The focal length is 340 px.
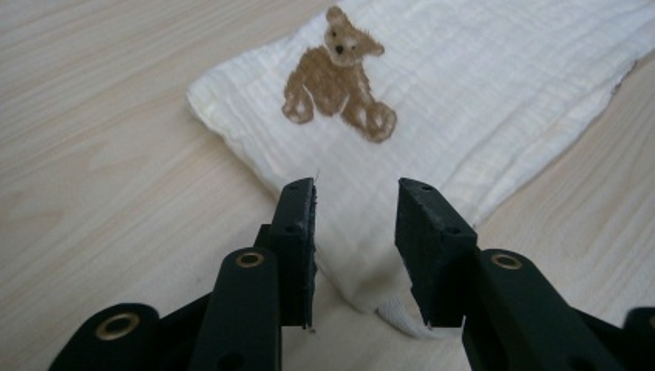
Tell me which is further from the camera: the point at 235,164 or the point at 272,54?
the point at 272,54

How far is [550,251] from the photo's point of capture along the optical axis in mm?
145

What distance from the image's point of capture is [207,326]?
52 millimetres

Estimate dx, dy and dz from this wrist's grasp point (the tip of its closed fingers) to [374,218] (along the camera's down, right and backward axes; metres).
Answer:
(0.007, 0.011, -0.036)

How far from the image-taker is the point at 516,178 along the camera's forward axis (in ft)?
0.528

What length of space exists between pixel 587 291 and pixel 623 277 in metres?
0.018

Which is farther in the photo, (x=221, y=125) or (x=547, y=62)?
(x=547, y=62)

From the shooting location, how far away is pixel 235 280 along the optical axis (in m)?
0.064

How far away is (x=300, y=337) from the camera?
129 mm

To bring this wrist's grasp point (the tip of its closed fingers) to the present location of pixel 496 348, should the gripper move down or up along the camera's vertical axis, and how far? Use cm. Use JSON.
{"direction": "down", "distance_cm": 2.3}

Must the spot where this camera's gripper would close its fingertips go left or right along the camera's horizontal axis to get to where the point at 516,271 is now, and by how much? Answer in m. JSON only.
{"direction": "right", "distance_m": 0.028}

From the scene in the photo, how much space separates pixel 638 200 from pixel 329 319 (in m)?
0.155

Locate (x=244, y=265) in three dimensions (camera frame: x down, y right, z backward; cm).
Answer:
(1.6, -1.7, -6.8)

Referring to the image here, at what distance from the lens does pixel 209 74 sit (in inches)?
7.10

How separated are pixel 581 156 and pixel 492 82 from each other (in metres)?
0.060

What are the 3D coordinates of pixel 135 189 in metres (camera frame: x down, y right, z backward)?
(0.002, -0.089, -0.155)

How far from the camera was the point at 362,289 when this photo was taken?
5.34 inches

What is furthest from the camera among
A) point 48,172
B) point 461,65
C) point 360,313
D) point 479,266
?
point 461,65

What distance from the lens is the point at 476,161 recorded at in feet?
0.539

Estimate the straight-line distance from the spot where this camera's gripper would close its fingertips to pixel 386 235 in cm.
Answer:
3.9

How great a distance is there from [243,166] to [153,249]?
53 mm

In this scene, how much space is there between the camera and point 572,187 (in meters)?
0.159

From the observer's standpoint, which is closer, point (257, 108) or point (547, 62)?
point (257, 108)

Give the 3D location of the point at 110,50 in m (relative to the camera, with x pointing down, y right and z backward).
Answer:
(-0.079, -0.127, -0.195)

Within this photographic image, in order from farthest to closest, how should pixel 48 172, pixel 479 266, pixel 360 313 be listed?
pixel 48 172 > pixel 360 313 > pixel 479 266

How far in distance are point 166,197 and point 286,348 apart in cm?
8.6

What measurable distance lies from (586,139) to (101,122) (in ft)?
0.821
